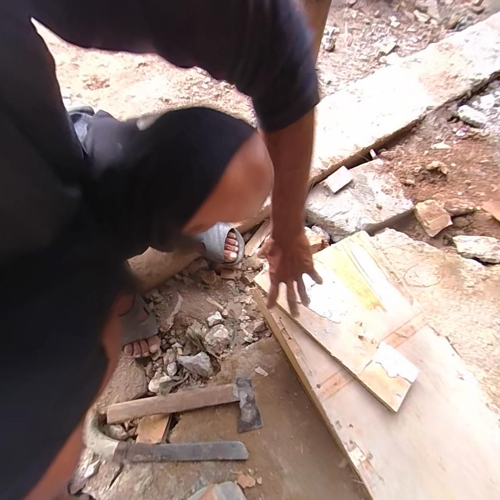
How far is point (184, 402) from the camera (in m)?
0.504
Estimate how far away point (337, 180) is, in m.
0.730
